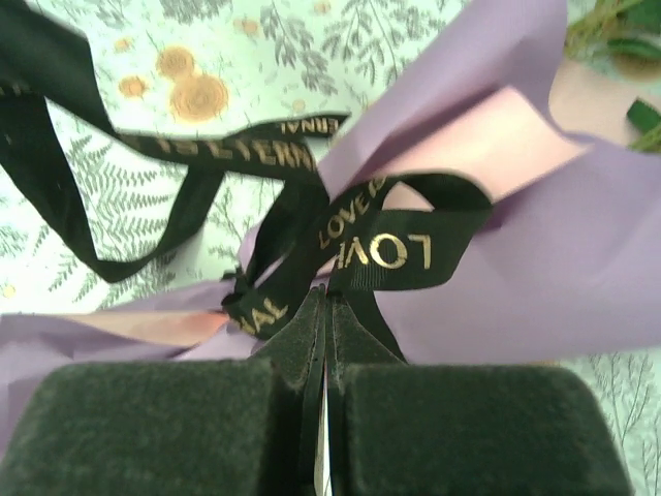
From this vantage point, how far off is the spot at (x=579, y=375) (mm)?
240 mm

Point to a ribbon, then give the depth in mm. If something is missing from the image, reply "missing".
(x=392, y=248), 124 mm

